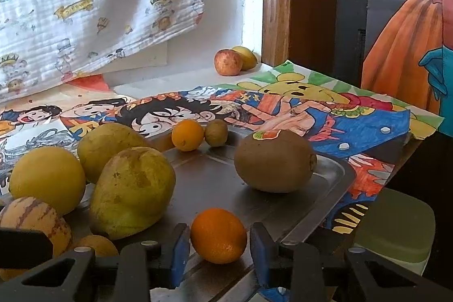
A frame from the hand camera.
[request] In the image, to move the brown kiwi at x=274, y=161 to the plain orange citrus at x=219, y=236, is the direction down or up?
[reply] down
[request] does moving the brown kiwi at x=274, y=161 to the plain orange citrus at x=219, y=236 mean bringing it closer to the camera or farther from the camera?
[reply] closer
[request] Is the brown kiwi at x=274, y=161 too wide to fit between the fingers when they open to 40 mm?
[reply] yes
